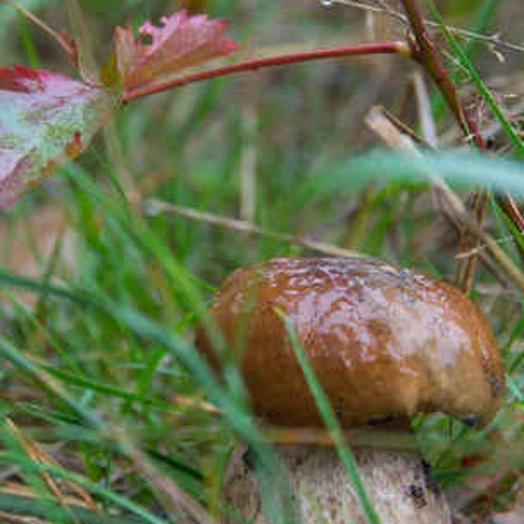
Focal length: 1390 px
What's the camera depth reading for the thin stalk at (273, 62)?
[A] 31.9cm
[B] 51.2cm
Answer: [A]
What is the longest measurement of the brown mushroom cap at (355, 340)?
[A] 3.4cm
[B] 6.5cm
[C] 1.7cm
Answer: [B]
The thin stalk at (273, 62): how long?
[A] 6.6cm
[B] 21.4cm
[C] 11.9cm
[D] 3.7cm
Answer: [A]
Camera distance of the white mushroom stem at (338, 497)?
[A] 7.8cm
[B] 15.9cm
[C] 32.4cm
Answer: [C]
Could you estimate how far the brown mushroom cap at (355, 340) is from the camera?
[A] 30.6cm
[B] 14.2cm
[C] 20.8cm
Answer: [A]
